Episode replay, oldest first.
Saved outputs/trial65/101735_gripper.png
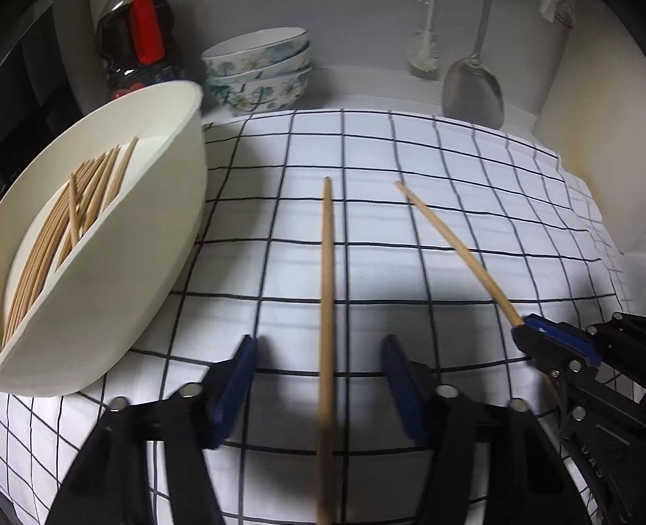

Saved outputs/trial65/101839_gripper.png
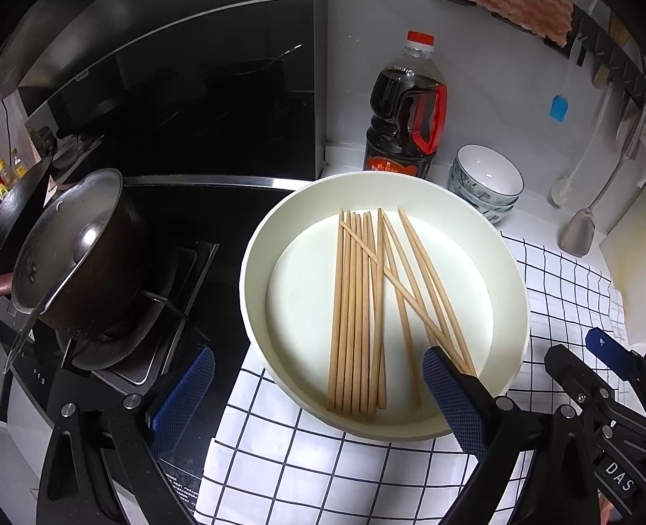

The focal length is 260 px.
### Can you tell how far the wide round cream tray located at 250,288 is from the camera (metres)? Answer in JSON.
{"value_m": 0.232}

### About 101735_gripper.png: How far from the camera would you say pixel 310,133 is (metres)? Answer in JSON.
{"value_m": 0.216}

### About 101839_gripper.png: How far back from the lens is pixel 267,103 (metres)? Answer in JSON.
{"value_m": 0.303}

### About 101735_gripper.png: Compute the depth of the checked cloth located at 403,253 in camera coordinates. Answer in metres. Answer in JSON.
{"value_m": 0.157}

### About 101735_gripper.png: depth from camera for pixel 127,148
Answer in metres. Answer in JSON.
{"value_m": 0.203}

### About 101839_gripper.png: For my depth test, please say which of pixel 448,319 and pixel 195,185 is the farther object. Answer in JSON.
{"value": "pixel 195,185"}

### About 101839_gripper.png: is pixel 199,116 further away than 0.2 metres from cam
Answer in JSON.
{"value": true}

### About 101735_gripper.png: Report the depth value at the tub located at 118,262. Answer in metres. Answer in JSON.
{"value_m": 0.078}

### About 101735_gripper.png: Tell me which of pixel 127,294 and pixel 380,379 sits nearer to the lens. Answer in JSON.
{"value": "pixel 127,294"}

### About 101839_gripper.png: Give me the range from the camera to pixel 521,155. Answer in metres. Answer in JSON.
{"value_m": 0.337}

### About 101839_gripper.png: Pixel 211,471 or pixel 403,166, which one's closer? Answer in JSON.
{"value": "pixel 211,471"}

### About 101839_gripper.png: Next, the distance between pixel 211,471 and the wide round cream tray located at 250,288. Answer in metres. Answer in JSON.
{"value_m": 0.181}

